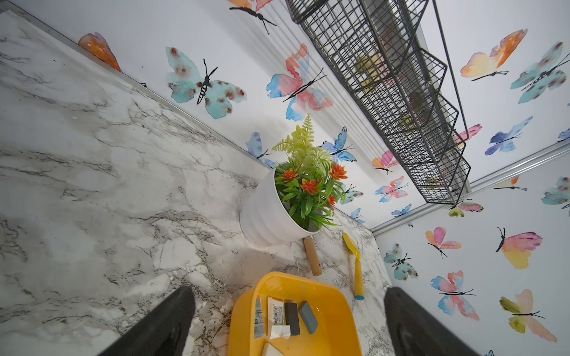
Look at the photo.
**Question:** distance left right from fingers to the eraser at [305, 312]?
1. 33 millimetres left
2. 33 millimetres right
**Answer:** 2

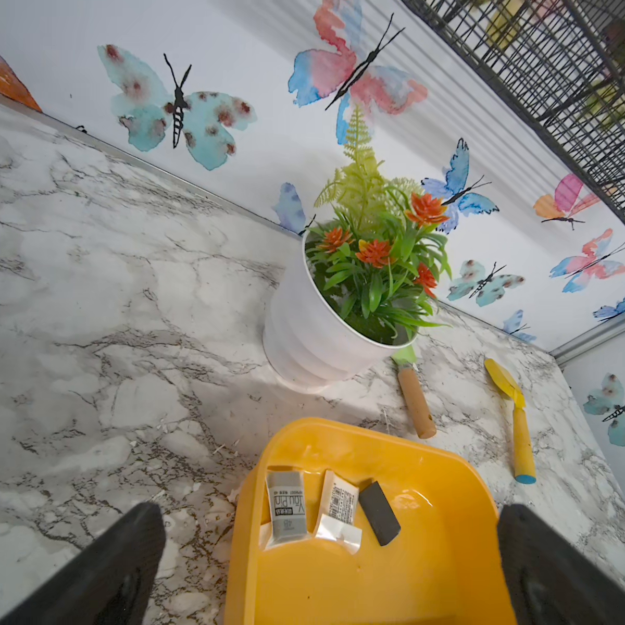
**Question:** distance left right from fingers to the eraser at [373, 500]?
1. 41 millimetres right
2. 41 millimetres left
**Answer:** 1

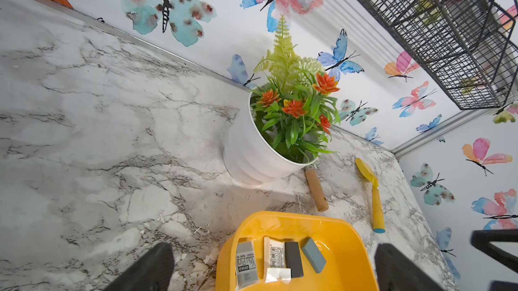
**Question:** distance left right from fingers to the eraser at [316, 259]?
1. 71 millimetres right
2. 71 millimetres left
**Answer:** 1

